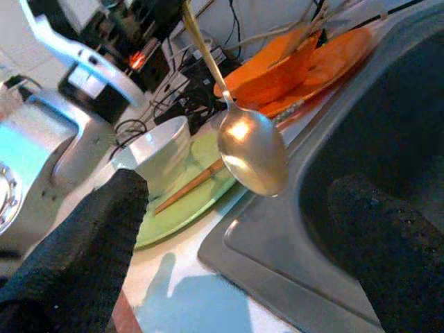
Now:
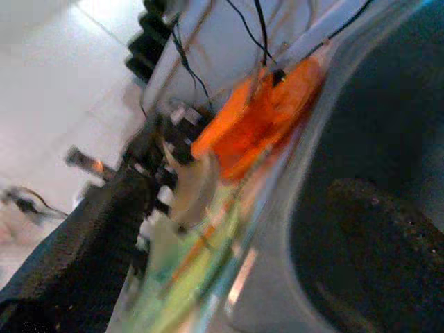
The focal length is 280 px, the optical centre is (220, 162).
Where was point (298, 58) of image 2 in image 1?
[348, 26]
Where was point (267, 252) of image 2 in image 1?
[275, 194]
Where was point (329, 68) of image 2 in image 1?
[380, 43]
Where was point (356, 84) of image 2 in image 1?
[403, 67]
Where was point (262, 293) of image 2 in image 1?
[264, 226]
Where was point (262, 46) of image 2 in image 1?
[317, 1]
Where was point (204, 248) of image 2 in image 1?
[207, 180]
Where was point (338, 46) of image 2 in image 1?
[397, 23]
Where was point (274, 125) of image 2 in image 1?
[304, 86]
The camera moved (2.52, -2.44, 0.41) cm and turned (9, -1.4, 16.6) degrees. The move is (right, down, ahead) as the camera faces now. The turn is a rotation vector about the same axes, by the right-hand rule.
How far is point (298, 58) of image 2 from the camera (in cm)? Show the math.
Same point in image 1: (348, 26)
Lens distortion: small
With the camera's turn undone = (348, 26) rotated by (-9, 1.4, -16.6) degrees = (311, 46)
Shift in x = 311 - 298 = 13 px
Pixels from centre = 311 - 220 = 91 px
Depth = (focal length * move right - pixels from centre * move ahead) / shift = (280 * 2.52 - 91 * 0.41) / 13 = (705.6 - 37.31) / 13 = 668.29 / 13 = 51.4 cm
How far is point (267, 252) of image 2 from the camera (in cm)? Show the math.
Same point in image 1: (275, 194)
Lens distortion: small
With the camera's turn undone = (275, 194) rotated by (-9, 1.4, -16.6) degrees = (297, 221)
Shift in y = 221 - 252 = -31 px
Pixels from centre = 221 - 162 = 59 px
Depth = (focal length * move down - pixels from centre * move ahead) / shift = (280 * (-2.44) - 59 * 0.41) / (-31) = (-683.2 - 24.19) / (-31) = -707.39 / (-31) = 22.8 cm
